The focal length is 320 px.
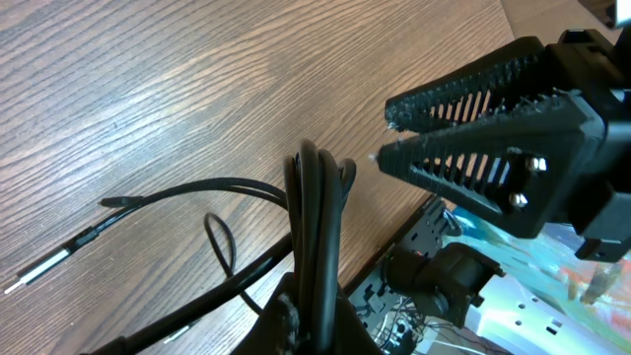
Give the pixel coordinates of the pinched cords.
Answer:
(315, 197)

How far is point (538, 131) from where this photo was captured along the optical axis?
119 mm

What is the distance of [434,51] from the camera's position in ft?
1.846

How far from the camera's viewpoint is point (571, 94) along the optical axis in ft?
0.404

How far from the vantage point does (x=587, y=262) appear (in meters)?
0.903

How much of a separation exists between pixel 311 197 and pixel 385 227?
438 mm

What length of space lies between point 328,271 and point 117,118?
0.344 m

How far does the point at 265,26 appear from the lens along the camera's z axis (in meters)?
0.414

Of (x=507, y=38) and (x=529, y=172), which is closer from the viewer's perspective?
(x=529, y=172)

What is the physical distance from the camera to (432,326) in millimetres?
1643

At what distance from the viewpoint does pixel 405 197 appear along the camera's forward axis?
1.731 ft

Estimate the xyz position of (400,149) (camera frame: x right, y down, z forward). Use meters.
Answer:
(0.040, -0.013, 0.150)

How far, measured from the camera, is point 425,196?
0.548m

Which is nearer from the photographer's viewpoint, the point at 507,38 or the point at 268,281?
the point at 268,281

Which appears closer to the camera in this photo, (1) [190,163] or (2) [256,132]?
(1) [190,163]

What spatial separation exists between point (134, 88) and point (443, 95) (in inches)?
12.54

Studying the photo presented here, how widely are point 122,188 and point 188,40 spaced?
0.183m

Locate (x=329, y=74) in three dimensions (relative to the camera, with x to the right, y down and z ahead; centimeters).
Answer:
(1.9, -14.9, 46.0)
